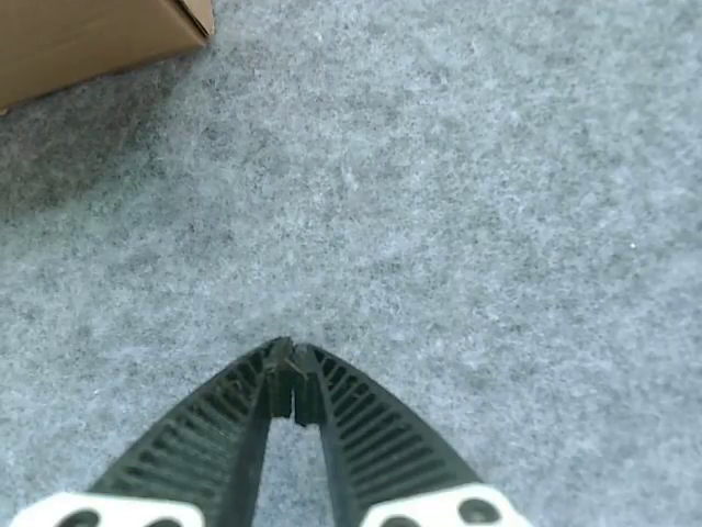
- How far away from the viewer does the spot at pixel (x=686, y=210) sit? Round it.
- Roughly 5 in.
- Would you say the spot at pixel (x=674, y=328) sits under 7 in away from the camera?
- Yes.
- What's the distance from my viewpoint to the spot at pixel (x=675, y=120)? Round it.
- 5 in or so.
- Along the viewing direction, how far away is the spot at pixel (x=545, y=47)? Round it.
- 5 in or so.
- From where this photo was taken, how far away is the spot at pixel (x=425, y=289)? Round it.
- Maybe 5 in.
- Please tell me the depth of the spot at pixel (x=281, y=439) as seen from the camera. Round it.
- 5 in or so.
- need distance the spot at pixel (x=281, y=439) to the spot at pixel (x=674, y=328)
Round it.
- That's roughly 4 in.
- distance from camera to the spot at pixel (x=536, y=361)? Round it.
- 5 in or so.
